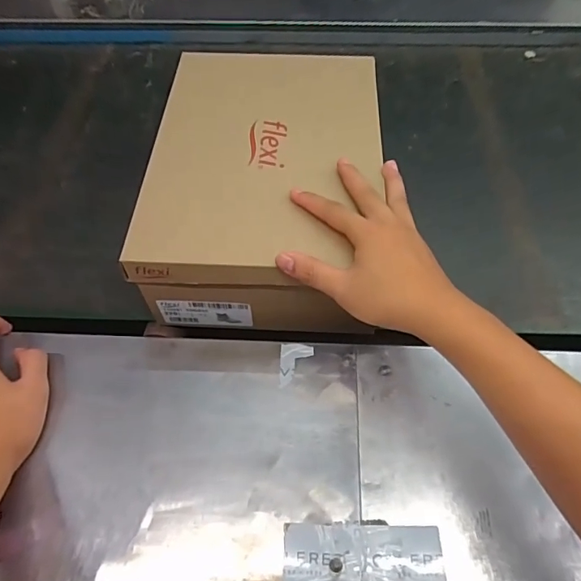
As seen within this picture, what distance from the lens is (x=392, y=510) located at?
0.401 metres

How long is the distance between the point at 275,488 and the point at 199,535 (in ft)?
0.245

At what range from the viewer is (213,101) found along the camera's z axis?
540mm

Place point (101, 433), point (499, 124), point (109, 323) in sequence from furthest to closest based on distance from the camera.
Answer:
point (499, 124) → point (109, 323) → point (101, 433)

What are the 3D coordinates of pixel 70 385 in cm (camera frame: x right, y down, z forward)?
(-22.2, 9.5, 46.4)

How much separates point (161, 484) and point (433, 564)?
9.59 inches

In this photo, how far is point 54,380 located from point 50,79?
59.3cm

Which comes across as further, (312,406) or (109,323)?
(109,323)

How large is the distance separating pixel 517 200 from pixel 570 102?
25.8 cm

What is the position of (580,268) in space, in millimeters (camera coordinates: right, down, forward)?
(359, -27, 570)

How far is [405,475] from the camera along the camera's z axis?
41.6 centimetres

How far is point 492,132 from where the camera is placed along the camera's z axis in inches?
27.45

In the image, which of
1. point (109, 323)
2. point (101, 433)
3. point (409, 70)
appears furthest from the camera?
point (409, 70)

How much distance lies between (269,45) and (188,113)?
416 mm

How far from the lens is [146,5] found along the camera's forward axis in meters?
0.856

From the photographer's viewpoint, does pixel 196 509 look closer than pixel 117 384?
Yes

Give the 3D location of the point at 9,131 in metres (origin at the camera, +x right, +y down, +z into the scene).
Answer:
(-0.445, -0.251, 0.730)

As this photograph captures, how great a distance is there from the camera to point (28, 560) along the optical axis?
1.309 feet

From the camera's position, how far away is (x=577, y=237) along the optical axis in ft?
1.923

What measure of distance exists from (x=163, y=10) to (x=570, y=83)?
2.394 ft

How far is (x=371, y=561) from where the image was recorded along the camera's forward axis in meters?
0.382

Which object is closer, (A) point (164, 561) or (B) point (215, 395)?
(A) point (164, 561)

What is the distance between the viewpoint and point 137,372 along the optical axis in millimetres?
469
